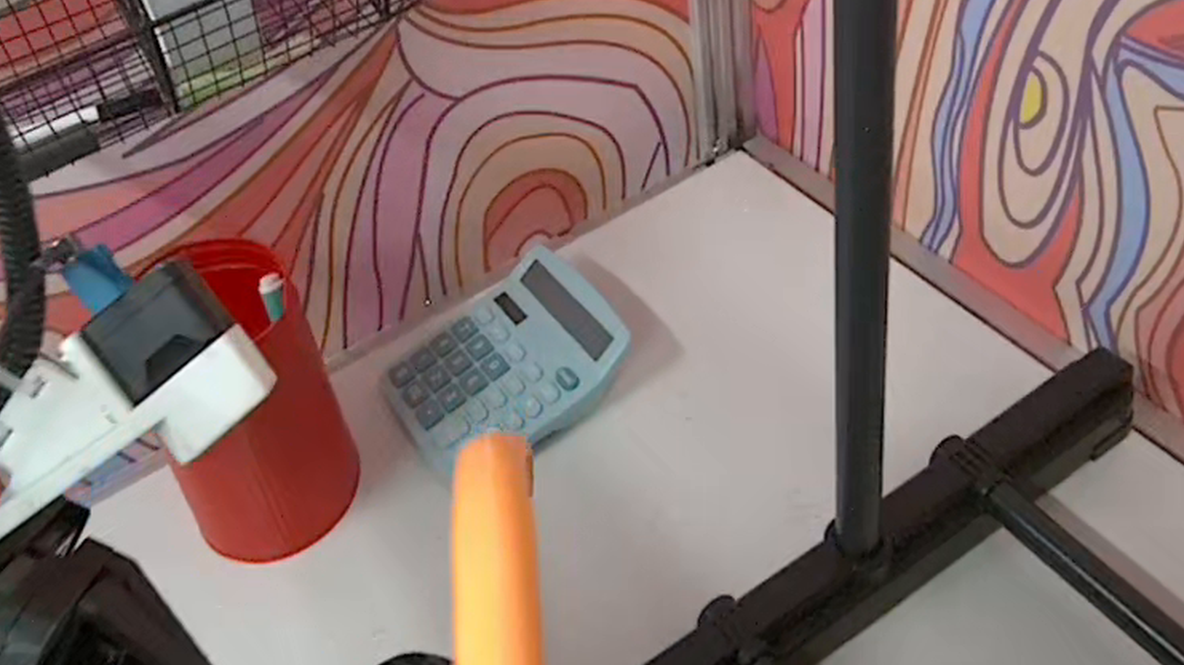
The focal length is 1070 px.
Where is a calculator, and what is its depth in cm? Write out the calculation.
Location: (518, 362)
Edges: (419, 448), (599, 295)
Size in the image = sqrt((599 - 419)**2 + (448 - 295)**2) = 236 px
True size ~ 14.9 cm
Distance from the camera = focal length * true size / size in the image = 1070 * 14.9 / 236 = 67.6 cm
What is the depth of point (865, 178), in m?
0.413
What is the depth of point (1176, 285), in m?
0.611
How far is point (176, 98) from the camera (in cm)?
53.2
